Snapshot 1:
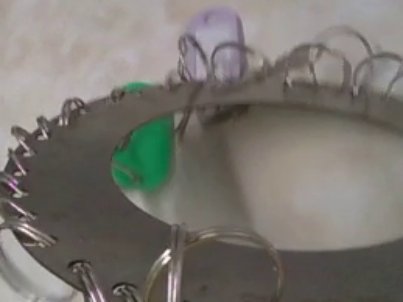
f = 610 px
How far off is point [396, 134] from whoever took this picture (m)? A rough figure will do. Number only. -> 0.21
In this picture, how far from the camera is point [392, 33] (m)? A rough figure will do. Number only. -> 0.23
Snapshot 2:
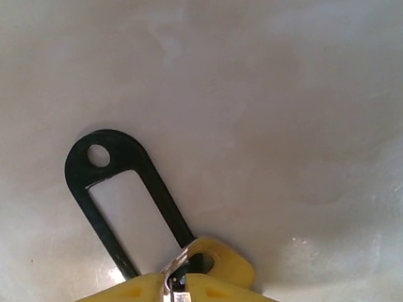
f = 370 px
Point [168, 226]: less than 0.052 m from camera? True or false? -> False.
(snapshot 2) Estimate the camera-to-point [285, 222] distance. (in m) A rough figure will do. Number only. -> 0.09
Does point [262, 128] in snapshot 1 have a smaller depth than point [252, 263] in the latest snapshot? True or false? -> False.
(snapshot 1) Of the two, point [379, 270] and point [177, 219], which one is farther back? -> point [177, 219]
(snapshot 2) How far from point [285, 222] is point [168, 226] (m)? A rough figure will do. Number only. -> 0.03
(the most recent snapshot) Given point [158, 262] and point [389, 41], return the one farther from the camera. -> point [158, 262]
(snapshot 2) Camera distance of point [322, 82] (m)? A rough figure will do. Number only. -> 0.08
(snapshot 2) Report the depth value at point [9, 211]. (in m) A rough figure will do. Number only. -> 0.10
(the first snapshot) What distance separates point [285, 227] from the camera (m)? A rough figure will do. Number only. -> 0.20
